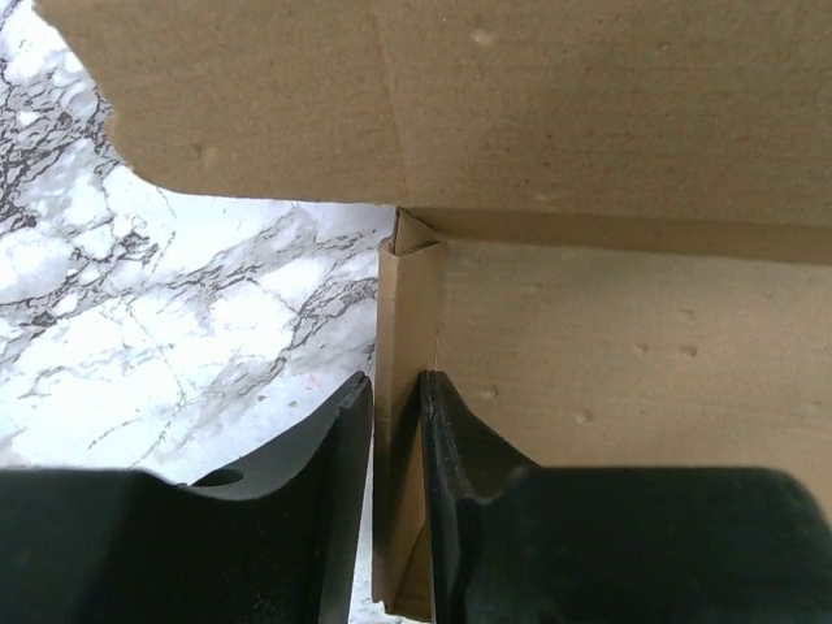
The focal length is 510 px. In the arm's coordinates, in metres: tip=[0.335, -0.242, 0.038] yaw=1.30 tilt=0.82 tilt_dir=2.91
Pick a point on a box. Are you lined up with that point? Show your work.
Box: pixel (605, 168)
Where the gripper would land, going straight down: (396, 382)
Gap right in the picture ~ 0.040 m
Gap up in the picture ~ 0.047 m
Picture right, in the arm's axes = (cos(yaw), sin(yaw)) = (cos(1.30), sin(1.30)) = (0.267, 0.964)
Picture up, in the arm's axes = (-sin(yaw), cos(yaw)) = (-0.964, 0.267)
Move = gap right * picture right + gap up * picture up = 0.040 * (0.267, 0.964) + 0.047 * (-0.964, 0.267) = (-0.035, 0.051) m
Target = tip + move = (0.335, -0.242) + (-0.035, 0.051) = (0.300, -0.191) m
Distance to move = sqrt((-0.035)**2 + 0.051**2) = 0.062 m
Lined up (within 0.02 m)? 0.062 >= 0.02, so no
